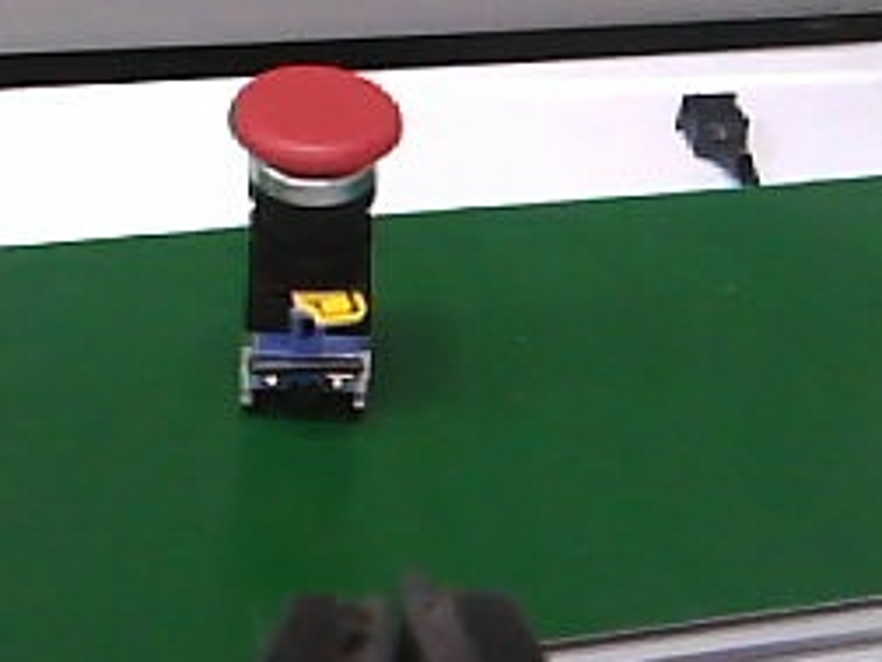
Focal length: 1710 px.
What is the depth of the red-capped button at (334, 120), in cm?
35.6
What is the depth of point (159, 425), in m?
0.400
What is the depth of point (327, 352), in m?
0.386
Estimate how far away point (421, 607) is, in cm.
11.7
